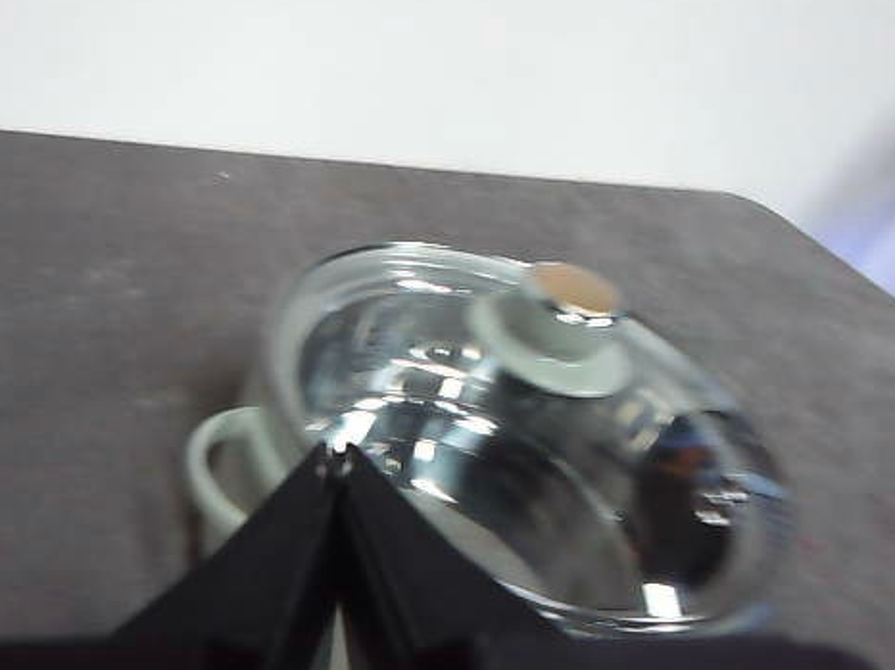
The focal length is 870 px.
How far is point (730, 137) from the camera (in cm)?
104.1
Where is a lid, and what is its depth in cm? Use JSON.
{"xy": [592, 467], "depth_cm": 47.2}
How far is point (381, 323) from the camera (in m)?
0.450
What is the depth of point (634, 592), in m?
0.414
